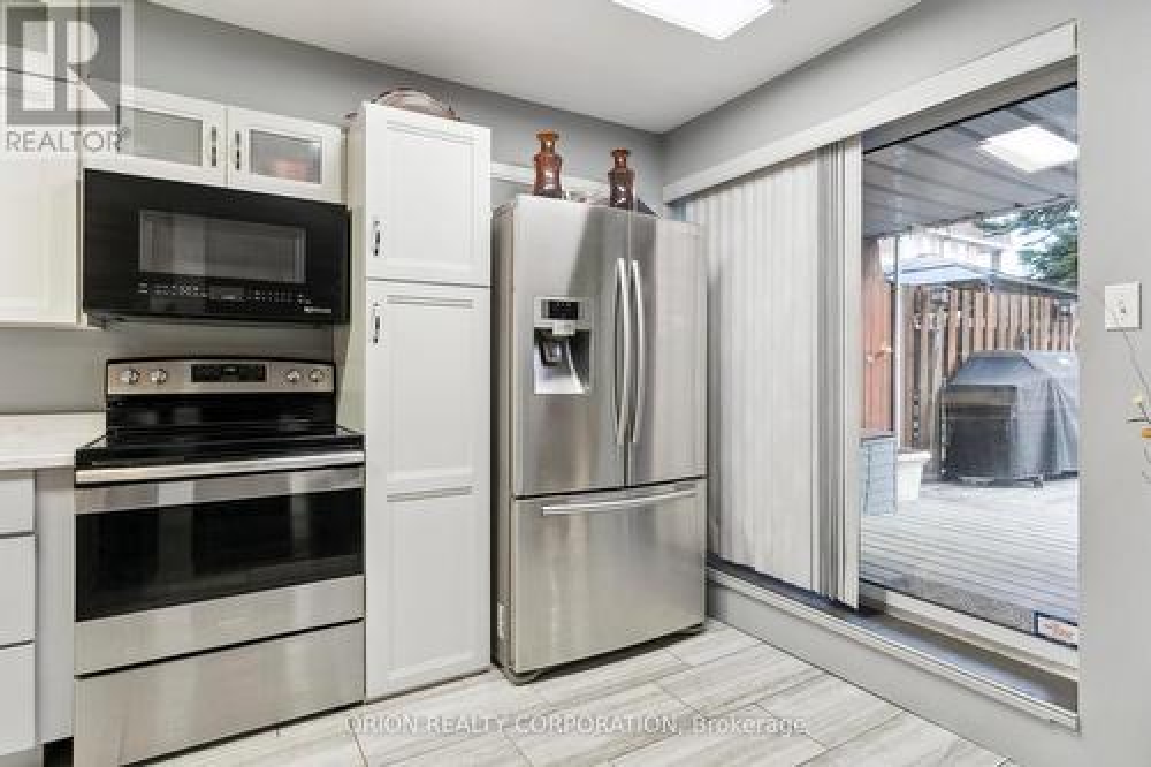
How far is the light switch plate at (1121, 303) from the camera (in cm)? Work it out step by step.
Opposite edges: (1121, 282), (1121, 331)
True size: about 13.4 cm
Apparent size = 331 - 282 = 49 px
Focal length: about 600 px
Distance = focal length * true size / apparent size = 600 * 13.4 / 49 = 164.1 cm
